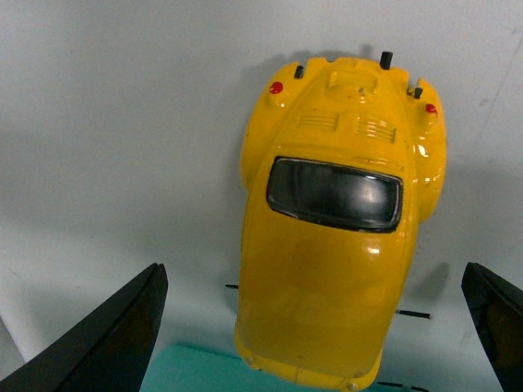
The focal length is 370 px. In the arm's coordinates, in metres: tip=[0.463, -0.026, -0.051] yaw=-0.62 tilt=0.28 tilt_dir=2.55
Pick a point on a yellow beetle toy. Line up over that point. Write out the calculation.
Yellow beetle toy: pixel (335, 238)
Spot straight below the gripper: (307, 266)
Error right in the image ~ 0.007 m
Error up in the image ~ 0.023 m
Image right, in the arm's axes = (cos(yaw), sin(yaw)) = (cos(-0.62), sin(-0.62)) = (0.814, -0.581)
Image up, in the arm's axes = (-sin(yaw), cos(yaw)) = (0.581, 0.814)
Move = error right * image right + error up * image up = 0.007 * (0.814, -0.581) + 0.023 * (0.581, 0.814) = (0.019, 0.015) m
New position = tip + move = (0.463, -0.026) + (0.019, 0.015) = (0.482, -0.011) m
Length of the move = sqrt(0.019**2 + 0.015**2) = 0.024 m
Lined up already (within 0.02 m)? 0.024 >= 0.02, so no
